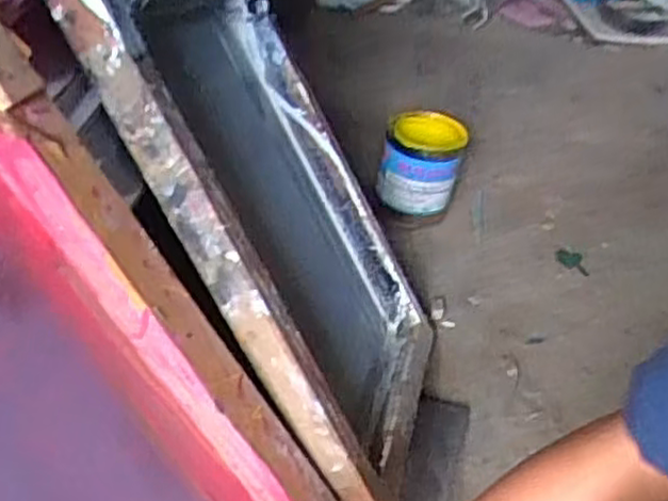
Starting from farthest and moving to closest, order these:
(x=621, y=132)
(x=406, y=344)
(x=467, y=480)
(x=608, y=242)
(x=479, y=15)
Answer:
(x=479, y=15)
(x=621, y=132)
(x=608, y=242)
(x=406, y=344)
(x=467, y=480)

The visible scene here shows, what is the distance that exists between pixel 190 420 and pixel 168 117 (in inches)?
8.02

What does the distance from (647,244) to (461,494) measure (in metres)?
0.59

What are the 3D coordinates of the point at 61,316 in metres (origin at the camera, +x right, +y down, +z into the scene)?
(-0.168, 0.040, 0.462)

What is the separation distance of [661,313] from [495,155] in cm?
43.5

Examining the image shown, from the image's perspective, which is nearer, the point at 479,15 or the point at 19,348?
the point at 19,348

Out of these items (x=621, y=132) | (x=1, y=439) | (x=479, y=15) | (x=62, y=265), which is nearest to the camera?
(x=1, y=439)

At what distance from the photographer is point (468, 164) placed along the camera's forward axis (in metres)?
1.26

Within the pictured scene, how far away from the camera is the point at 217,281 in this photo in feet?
1.77

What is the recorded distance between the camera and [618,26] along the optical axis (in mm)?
1861

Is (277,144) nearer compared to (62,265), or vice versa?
(62,265)

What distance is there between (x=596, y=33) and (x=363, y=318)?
50.77 inches

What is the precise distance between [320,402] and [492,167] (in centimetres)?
80.3

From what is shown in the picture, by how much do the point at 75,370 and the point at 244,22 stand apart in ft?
1.48

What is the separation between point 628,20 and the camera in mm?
1849

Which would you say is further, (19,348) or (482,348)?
(482,348)

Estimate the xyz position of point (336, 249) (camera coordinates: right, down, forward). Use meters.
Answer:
(0.002, 0.000, 0.840)

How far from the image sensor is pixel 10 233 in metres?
0.45

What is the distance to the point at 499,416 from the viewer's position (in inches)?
32.53

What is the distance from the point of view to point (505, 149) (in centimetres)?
134.4

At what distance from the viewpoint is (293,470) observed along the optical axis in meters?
0.55

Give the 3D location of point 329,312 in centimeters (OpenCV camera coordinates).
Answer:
(-0.5, 6.7, 82.7)

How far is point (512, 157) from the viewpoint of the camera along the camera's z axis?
52.43 inches
